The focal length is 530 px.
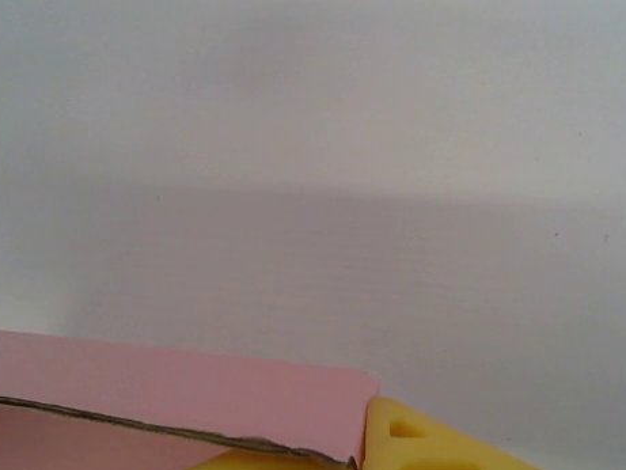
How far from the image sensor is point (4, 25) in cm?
31.8

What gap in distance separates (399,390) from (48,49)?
0.264 metres

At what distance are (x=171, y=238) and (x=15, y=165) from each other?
9.9cm

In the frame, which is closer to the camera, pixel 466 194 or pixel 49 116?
pixel 466 194

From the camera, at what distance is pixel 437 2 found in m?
0.263

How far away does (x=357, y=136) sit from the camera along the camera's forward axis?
0.241m

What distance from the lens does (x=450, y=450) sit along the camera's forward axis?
7.3cm

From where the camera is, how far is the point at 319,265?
0.720 ft

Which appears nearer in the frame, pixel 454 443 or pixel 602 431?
pixel 454 443

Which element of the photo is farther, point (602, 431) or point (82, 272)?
point (82, 272)

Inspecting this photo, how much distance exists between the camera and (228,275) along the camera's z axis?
226 millimetres

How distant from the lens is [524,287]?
199 millimetres

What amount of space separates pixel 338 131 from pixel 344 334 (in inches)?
3.71

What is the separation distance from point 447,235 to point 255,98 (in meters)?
0.116

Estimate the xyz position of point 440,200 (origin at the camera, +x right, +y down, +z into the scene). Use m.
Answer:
(0.054, -0.015, 0.220)

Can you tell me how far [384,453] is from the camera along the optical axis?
0.073 metres

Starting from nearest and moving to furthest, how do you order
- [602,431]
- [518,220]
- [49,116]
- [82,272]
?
[602,431] → [518,220] → [82,272] → [49,116]

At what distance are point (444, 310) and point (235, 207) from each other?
101mm

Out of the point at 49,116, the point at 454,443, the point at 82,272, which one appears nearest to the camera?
the point at 454,443

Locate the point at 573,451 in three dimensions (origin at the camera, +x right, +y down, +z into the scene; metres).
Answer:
(0.088, 0.074, 0.174)

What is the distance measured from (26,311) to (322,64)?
0.577 feet

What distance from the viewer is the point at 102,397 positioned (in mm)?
84

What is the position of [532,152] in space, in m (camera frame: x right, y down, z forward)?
(0.094, -0.035, 0.220)
